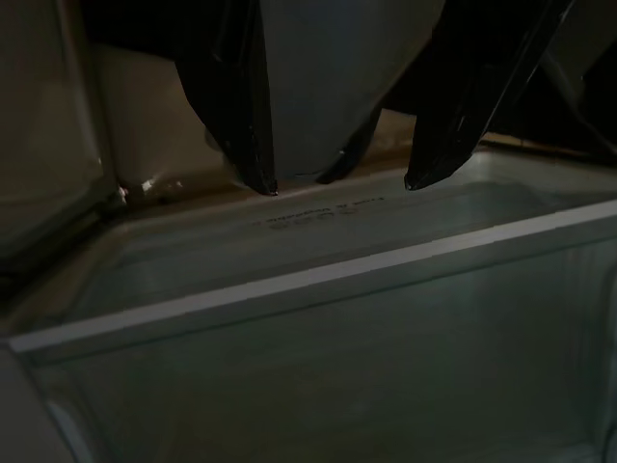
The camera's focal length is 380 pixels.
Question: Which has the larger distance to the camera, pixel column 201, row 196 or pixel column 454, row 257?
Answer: Pixel column 201, row 196

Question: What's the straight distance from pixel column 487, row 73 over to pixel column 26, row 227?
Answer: 33.9 centimeters

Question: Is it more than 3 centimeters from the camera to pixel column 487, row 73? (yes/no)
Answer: Yes

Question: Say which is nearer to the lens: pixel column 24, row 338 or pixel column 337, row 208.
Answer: Pixel column 24, row 338

